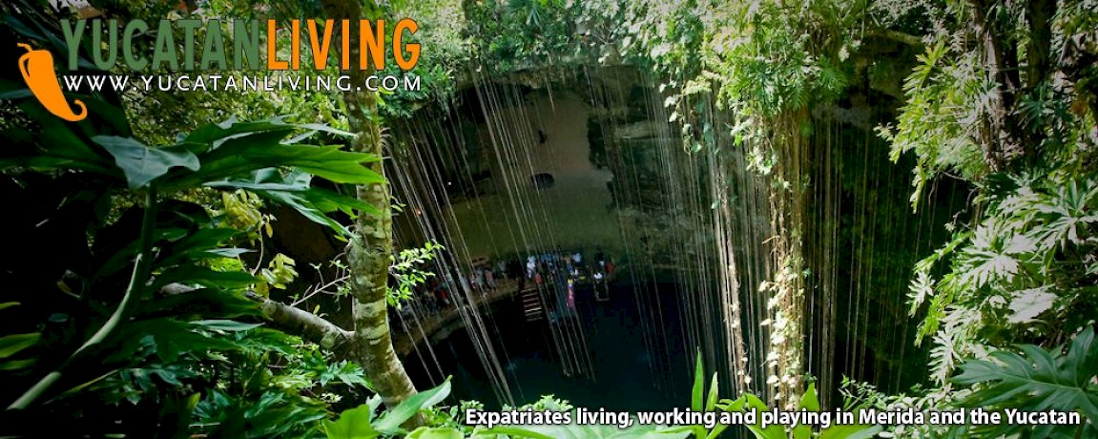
the spot at pixel (34, 317) to the green leaf seen at (204, 278) straight line: 0.6 meters
farther of the green leaf seen at (204, 278) and the spot at pixel (1044, 282): The spot at pixel (1044, 282)
distance from camera to the spot at pixel (34, 317): 2.1 meters
3D distance between the spot at pixel (1044, 282) and the spot at pixel (19, 257): 4.7 meters
lens-to-spot at pixel (232, 155) distance: 2.0 meters
depth of the spot at pixel (19, 257): 2.1 meters
